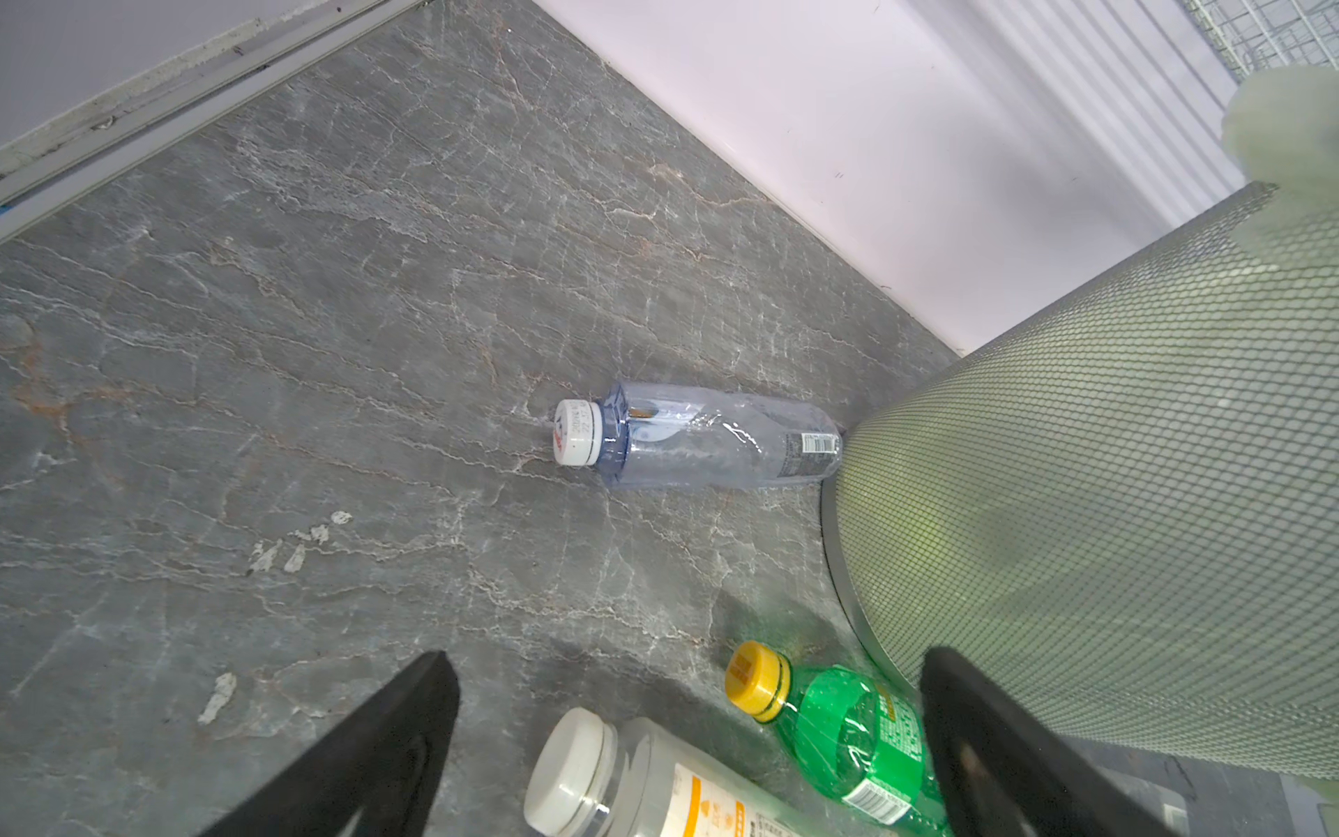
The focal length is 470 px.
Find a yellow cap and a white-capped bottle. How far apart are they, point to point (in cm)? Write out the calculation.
Yellow cap: at (760, 669), depth ≈ 23.2 cm
White-capped bottle: at (662, 434), depth ≈ 24.7 cm
Gap in the image plane ≈ 11.8 cm
Depth gap = 24.7 - 23.2 = 1.5 cm
Straight-line distance = sqrt(gap in the image plane^2 + depth gap^2) = sqrt(11.8^2 + 1.5^2) = 11.9 cm
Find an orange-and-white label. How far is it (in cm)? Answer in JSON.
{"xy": [708, 812], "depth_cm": 18.7}
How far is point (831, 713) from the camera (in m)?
0.235
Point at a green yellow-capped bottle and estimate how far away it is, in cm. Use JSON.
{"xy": [848, 727], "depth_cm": 23.2}
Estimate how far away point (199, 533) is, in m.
0.188
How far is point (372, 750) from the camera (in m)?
0.074
